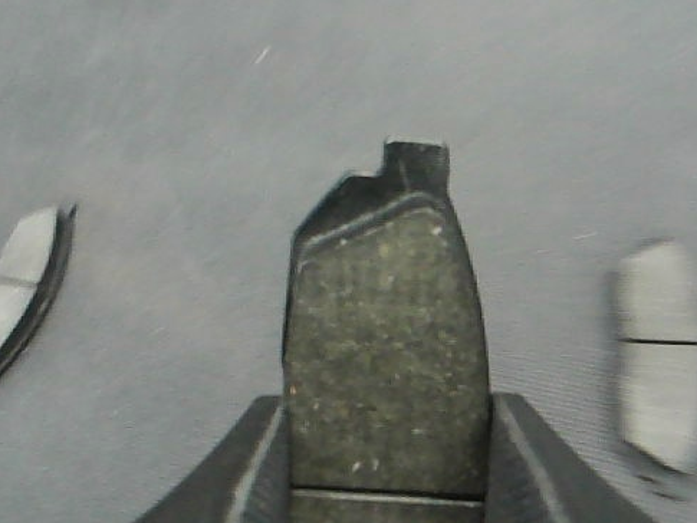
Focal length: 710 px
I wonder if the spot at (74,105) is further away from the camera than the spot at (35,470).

yes

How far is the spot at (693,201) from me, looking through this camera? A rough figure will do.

Close to 340 millimetres.

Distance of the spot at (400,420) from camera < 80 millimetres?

no

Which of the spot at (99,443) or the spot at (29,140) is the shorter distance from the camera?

The spot at (99,443) is closest.

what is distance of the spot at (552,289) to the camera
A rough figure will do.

The camera is 338 millimetres from the spot at (552,289).

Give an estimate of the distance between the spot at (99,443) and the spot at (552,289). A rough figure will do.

roughly 238 millimetres

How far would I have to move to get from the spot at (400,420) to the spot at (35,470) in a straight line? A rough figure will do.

Somewhere around 310 millimetres.

